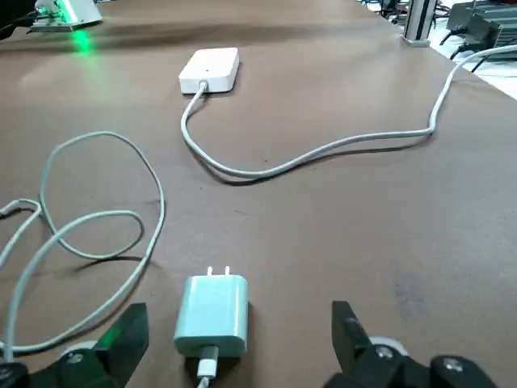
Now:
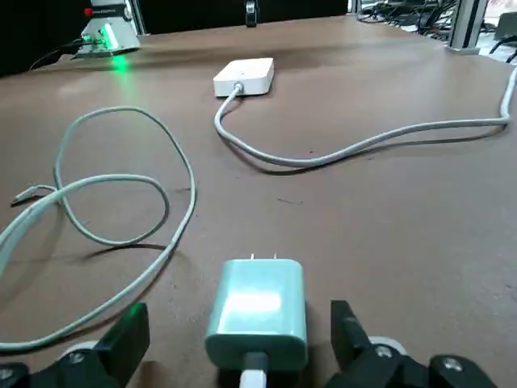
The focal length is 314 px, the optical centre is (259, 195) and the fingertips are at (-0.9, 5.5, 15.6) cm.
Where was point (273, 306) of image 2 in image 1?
[222, 314]
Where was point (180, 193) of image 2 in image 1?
[151, 205]
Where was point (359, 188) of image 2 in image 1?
[302, 199]
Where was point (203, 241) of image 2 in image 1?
[173, 251]
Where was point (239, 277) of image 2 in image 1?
[197, 291]
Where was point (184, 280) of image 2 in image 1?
[158, 287]
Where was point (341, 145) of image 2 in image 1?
[292, 155]
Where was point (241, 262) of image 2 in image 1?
[199, 278]
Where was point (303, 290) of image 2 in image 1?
[246, 300]
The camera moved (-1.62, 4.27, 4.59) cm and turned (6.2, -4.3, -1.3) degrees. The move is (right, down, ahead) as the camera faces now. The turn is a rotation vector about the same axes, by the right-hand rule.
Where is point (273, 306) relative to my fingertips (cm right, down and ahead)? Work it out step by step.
Same point in image 1: (222, 314)
Lens distortion: small
Corrected for the turn = (222, 314) rotated by (-6.2, 4.3, 1.3) degrees = (241, 353)
Shift in y = 353 - 306 = 47 px
Pixels from centre = 353 - 195 = 158 px
Depth = (focal length × move down - pixels from centre × move ahead) / shift = (314 × 4.27 - 158 × 4.59) / 47 = (1340.78 - 725.22) / 47 = 615.56 / 47 = 13.1 cm
Right of the camera = (x - centre x) × depth / focal length = (273 - 259) × 13.1 / 314 = 0.6 cm
Down from the camera = (y - centre y) × depth / focal length = (306 - 195) × 13.1 / 314 = 4.6 cm
From the fingertips = (right, down, depth) - fingertips = (0.6, 4.6, 13.1) - (-0.9, 5.5, 15.6) = (1.5, -0.9, -2.5) cm
Between the fingers? maybe
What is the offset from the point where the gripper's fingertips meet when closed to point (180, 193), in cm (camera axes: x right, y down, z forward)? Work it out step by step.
Same point in image 1: (151, 205)
Lens distortion: small
Corrected for the turn = (151, 205) rotated by (-6.2, 4.3, 1.3) degrees = (175, 236)
Shift in y = 236 - 193 = 43 px
Pixels from centre = 236 - 195 = 41 px
Depth = (focal length × move down - pixels from centre × move ahead) / shift = (314 × 4.27 - 41 × 4.59) / 43 = (1340.78 - 188.19) / 43 = 1152.59 / 43 = 26.8 cm
Right of the camera = (x - centre x) × depth / focal length = (180 - 259) × 26.8 / 314 = -6.7 cm
Down from the camera = (y - centre y) × depth / focal length = (193 - 195) × 26.8 / 314 = -0.2 cm
From the fingertips = (right, down, depth) - fingertips = (-6.7, -0.2, 26.8) - (-0.9, 5.5, 15.6) = (-5.8, -5.7, 11.2) cm
Between the fingers? no
